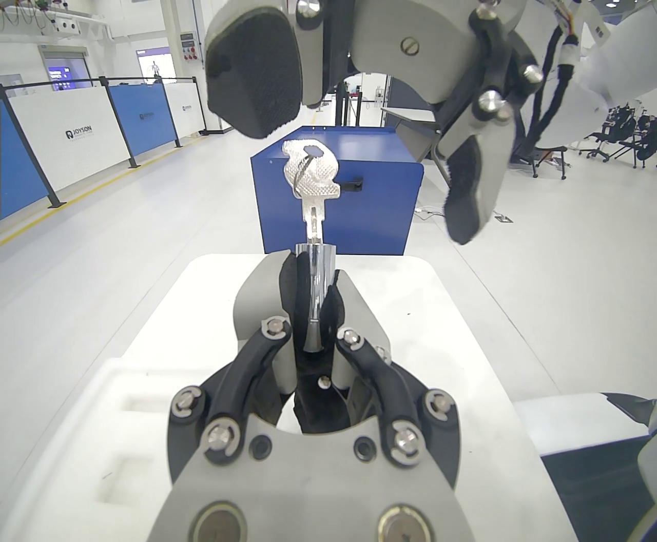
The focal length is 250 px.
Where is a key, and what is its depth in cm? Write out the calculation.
Position in the image: (311, 168)
Opposite edges: (309, 140), (316, 242)
Apparent size = sqrt((316 - 309)**2 + (242 - 140)**2) = 102 px
Actual size ~ 5.2 cm
Depth = focal length * actual size / apparent size = 250 * 5.2 / 102 = 12.7 cm
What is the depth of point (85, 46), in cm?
376.1
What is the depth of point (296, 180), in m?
0.120
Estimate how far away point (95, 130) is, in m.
2.934
